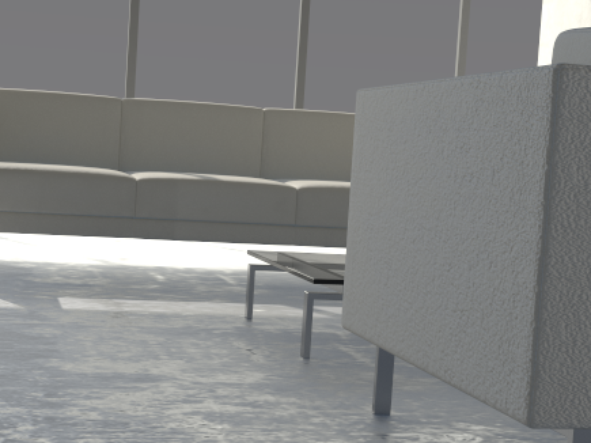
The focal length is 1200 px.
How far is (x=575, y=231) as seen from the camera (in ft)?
4.74

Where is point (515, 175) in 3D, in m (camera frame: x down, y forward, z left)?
(-0.06, 1.52, -0.28)

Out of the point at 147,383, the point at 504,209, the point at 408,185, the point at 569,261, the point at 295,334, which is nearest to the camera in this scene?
the point at 569,261

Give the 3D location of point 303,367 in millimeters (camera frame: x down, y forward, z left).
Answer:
(325, 2669, -18)

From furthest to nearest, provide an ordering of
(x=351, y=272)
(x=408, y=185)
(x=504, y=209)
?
1. (x=351, y=272)
2. (x=408, y=185)
3. (x=504, y=209)

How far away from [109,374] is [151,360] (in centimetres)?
20

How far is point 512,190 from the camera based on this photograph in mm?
1524

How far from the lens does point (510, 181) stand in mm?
1533

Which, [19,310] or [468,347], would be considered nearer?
[468,347]

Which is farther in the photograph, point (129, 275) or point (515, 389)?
point (129, 275)

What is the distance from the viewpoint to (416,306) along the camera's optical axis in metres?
1.84

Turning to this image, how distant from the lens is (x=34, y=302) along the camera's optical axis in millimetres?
3458

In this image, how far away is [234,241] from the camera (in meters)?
4.21

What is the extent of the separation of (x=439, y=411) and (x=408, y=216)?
55cm

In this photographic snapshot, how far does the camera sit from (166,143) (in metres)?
4.72

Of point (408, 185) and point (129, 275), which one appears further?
point (129, 275)

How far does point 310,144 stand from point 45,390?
2.75 m

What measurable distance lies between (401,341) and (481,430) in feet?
1.17

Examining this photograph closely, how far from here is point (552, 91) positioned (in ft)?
4.71

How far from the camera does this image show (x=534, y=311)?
145cm

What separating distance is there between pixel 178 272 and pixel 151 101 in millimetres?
687

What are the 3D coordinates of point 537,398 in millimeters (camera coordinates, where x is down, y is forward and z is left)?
(213, 1448, -290)

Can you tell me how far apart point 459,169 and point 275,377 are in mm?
965
